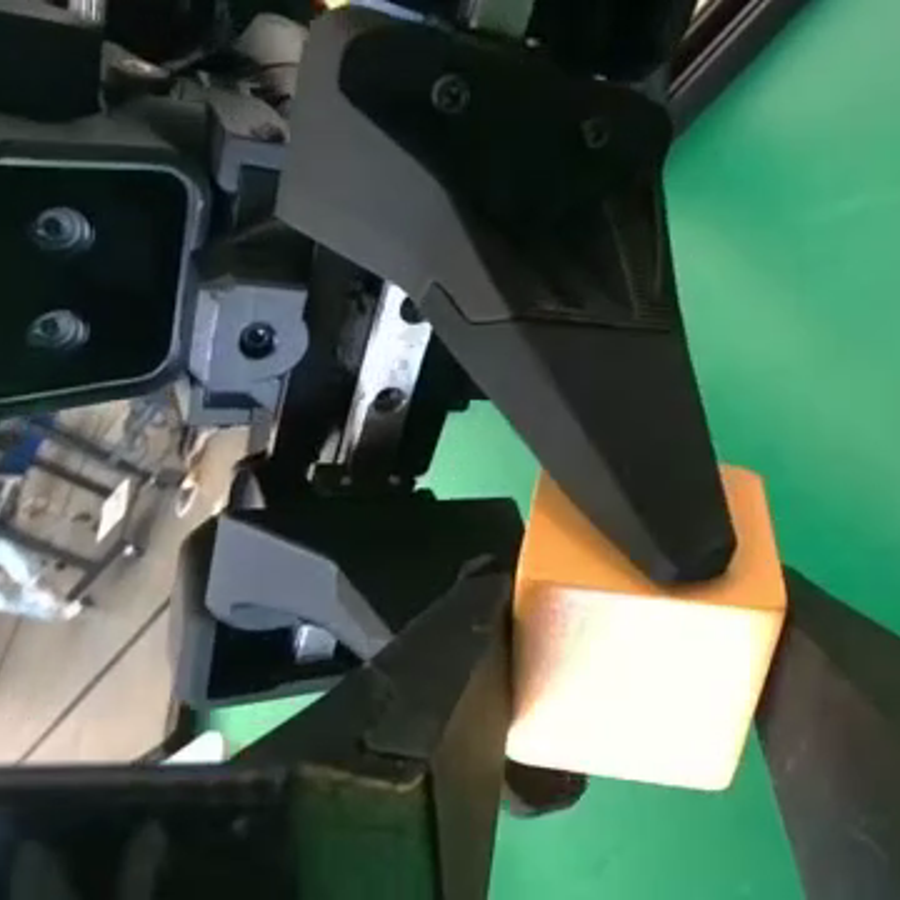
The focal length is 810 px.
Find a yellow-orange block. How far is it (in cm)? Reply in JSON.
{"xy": [643, 663], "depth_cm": 9.4}
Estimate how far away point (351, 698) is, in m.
0.068
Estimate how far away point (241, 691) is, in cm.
18.3
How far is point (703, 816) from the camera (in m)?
0.261
